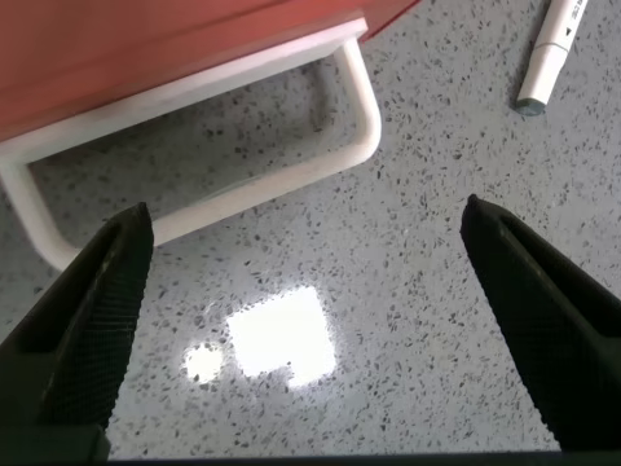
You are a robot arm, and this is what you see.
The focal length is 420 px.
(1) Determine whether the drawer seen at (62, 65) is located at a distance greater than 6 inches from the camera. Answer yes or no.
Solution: no
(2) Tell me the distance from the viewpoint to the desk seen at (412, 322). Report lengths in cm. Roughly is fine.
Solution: 25 centimeters
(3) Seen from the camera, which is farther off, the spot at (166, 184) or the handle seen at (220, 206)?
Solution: the spot at (166, 184)
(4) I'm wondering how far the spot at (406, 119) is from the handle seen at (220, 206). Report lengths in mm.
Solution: 123 millimeters
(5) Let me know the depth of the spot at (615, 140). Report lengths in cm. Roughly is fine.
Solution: 28 centimeters
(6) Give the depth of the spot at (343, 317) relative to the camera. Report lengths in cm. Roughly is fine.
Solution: 24 centimeters
